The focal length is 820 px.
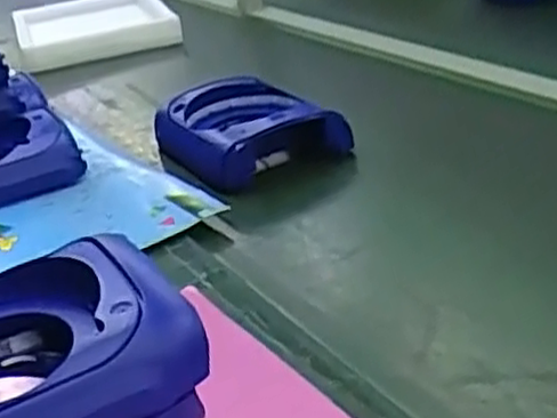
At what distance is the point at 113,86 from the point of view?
5.131 ft

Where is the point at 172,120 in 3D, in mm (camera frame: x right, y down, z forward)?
(-137, -114, 1067)

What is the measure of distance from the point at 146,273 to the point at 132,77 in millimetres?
1096

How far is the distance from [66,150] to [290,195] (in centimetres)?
27.7

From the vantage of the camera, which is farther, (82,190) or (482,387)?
(82,190)

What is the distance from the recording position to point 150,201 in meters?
0.883

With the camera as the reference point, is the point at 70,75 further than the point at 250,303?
Yes

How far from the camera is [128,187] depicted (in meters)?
0.919

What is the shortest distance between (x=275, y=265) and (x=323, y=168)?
0.787 feet

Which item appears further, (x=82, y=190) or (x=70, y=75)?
(x=70, y=75)

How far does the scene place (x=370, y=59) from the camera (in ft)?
4.824

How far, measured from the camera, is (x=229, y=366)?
548 mm

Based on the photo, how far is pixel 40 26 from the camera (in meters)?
1.932

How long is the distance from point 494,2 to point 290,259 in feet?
3.861

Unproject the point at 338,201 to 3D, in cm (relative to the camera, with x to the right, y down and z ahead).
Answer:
(6.7, -0.8, 93.2)

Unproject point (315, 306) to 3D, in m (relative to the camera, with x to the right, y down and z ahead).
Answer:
(0.032, 0.084, 0.706)

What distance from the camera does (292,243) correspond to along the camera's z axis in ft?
2.615

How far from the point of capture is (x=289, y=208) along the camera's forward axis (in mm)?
896

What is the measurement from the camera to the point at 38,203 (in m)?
0.935

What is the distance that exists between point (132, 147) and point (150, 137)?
0.081 m

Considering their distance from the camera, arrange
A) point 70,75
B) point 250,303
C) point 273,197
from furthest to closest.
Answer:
point 70,75 > point 273,197 > point 250,303

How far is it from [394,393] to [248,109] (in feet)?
2.036

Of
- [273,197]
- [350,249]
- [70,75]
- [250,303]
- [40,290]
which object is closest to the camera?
[40,290]
